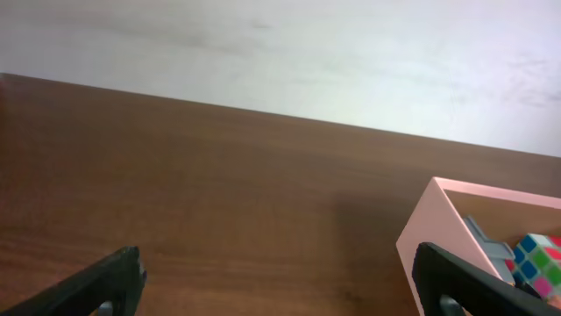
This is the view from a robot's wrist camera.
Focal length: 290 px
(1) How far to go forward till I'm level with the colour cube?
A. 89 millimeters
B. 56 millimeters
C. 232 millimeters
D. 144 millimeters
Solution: D
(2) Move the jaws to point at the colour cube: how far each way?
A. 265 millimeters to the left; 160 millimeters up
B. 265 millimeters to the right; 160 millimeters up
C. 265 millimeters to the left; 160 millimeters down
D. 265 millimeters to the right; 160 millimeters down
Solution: D
